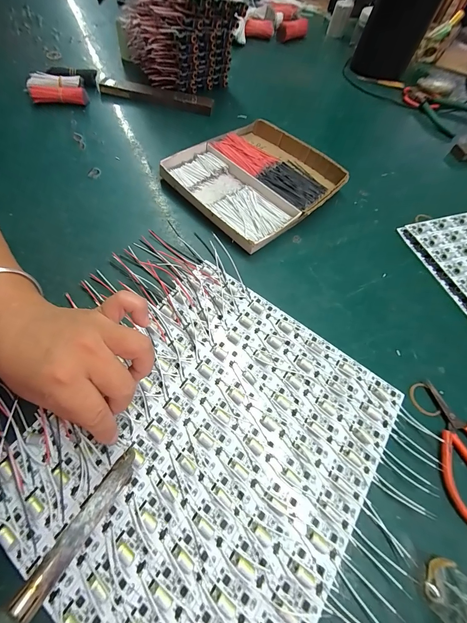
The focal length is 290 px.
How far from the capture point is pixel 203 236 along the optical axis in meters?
0.35

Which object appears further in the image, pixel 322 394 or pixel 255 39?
pixel 255 39

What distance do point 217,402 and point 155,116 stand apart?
0.49 metres

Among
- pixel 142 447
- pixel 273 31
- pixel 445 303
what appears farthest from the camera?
pixel 273 31

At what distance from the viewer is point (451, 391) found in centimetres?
30.9

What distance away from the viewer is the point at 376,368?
310mm

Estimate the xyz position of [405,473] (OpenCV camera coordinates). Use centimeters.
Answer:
(13.7, 13.0, 26.8)

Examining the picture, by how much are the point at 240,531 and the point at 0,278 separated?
26.9cm

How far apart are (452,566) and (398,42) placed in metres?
0.82

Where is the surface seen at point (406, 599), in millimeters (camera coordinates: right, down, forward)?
(115, 196, 231)

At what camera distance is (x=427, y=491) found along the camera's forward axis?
263 millimetres

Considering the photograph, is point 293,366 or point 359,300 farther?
point 359,300

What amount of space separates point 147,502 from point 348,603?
0.498 feet

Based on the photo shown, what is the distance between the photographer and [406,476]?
0.876ft

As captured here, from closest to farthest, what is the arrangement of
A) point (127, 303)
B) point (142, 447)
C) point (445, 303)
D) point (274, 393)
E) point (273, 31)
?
point (127, 303) → point (142, 447) → point (274, 393) → point (445, 303) → point (273, 31)

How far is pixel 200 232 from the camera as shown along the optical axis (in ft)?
1.17

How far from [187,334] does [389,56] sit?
2.448 feet

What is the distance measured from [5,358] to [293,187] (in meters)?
0.39

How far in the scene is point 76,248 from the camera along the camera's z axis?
317mm

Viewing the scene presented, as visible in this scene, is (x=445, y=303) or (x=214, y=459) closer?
(x=214, y=459)

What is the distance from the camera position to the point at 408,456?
27.4 cm

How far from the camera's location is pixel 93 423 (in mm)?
192

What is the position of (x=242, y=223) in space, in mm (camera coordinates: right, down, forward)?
(7, -115, 361)
